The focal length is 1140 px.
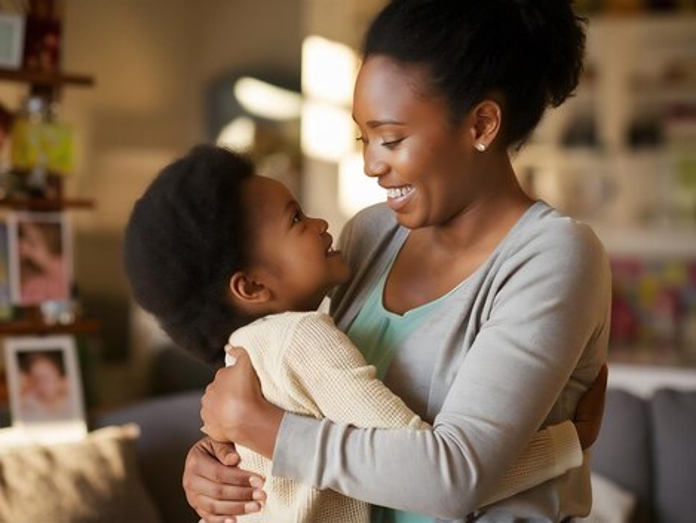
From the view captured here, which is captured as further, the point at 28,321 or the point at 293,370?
the point at 28,321

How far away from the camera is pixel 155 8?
6.28 m

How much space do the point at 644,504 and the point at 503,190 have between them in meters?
1.87

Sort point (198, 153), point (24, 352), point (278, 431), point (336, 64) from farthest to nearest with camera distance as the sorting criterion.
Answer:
point (336, 64)
point (24, 352)
point (198, 153)
point (278, 431)

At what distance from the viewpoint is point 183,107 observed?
6.47 metres

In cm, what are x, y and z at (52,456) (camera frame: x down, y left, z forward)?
(46, 69, 268)

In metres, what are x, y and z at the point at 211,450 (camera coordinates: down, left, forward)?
(0.24, 0.18, 1.47)

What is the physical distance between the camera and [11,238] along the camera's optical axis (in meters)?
2.85

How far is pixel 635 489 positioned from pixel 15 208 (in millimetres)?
1783

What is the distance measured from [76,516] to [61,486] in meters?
0.08

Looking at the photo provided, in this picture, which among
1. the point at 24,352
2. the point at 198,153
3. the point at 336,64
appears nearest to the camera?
the point at 198,153

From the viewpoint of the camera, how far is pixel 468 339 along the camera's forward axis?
132cm

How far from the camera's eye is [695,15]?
5.81 metres

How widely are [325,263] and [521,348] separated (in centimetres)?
35

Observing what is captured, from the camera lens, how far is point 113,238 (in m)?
5.92

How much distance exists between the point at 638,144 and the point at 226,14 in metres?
2.44

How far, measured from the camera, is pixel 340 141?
5.33m

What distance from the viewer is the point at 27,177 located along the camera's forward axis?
116 inches

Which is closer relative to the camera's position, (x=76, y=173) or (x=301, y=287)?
(x=301, y=287)

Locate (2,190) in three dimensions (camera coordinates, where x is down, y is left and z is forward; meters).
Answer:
(-0.18, 0.87, 2.88)

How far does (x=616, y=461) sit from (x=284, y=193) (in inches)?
73.0

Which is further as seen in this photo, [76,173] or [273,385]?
[76,173]

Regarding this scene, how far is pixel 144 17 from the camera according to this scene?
243 inches
